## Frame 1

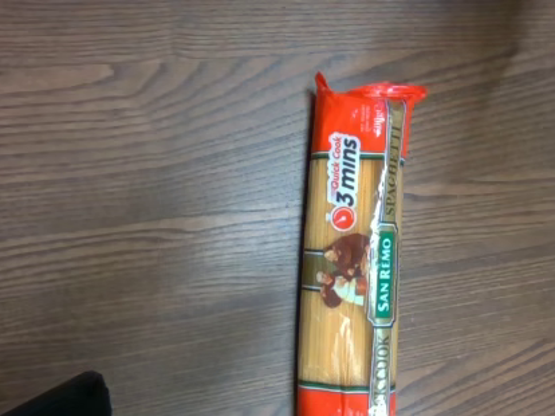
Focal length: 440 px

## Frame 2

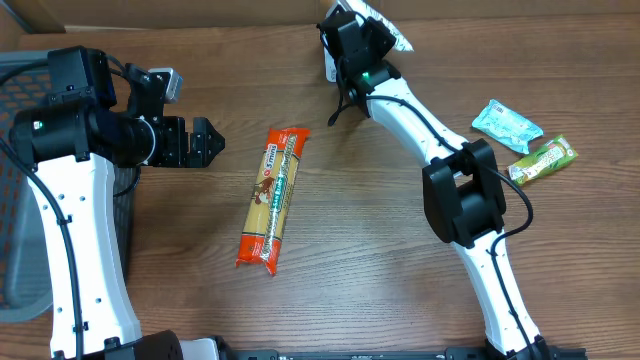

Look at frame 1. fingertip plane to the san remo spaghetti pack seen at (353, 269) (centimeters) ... 22.1
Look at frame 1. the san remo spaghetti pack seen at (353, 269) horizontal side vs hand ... right
